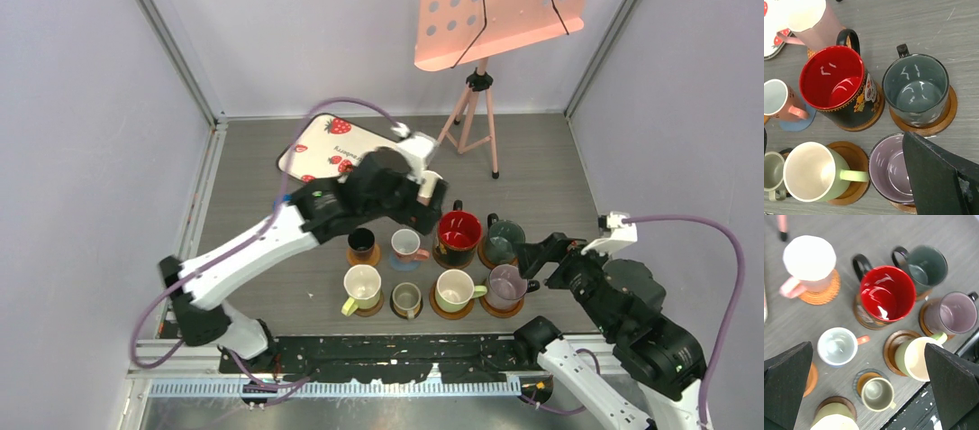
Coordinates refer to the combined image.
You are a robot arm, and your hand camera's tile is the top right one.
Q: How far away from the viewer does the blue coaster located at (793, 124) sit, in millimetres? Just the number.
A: 494
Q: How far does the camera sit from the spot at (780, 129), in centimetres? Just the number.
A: 50.2
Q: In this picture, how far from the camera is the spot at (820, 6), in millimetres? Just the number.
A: 420
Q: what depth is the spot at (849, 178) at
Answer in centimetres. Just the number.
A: 33.3
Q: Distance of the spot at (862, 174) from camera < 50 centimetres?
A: yep
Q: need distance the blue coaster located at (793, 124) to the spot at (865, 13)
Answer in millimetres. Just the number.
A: 283
